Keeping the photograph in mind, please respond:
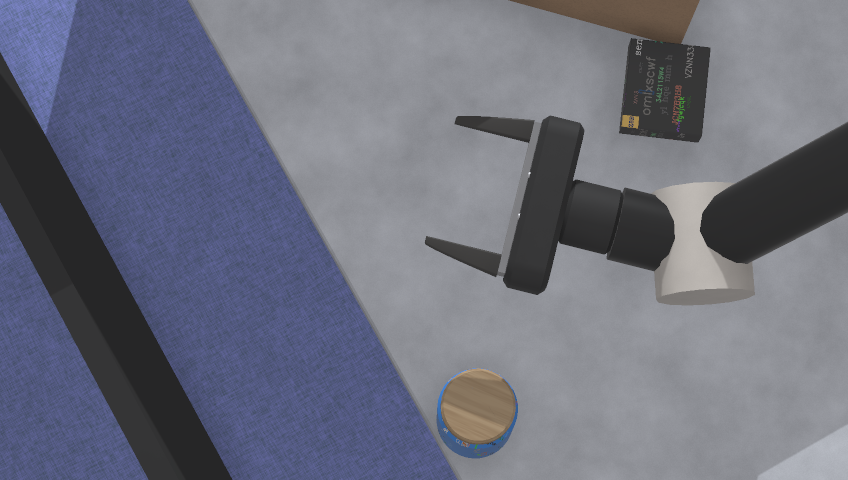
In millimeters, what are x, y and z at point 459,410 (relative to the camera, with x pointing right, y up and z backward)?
(28, -137, -1671)

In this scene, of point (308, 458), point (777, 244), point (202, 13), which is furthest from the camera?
point (308, 458)

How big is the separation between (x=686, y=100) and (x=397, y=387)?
2.644 ft

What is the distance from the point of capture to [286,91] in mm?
1839

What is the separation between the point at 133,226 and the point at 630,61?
91.8cm

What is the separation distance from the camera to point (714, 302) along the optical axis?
167.8cm

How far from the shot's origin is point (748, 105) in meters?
1.837

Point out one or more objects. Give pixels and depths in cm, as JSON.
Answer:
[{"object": "box", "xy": [665, 90], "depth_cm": 181.2}]

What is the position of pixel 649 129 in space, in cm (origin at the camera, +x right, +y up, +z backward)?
(19.5, 9.6, -180.6)

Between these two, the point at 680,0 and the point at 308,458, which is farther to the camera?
the point at 308,458

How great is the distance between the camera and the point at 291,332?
2525 millimetres

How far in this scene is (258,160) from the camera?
2566mm

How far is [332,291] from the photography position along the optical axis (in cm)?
253.5

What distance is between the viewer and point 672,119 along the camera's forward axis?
5.929 ft

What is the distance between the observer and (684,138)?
5.973 ft

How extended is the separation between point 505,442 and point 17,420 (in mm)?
934

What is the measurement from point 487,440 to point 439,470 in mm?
835

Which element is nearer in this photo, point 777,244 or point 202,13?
point 777,244
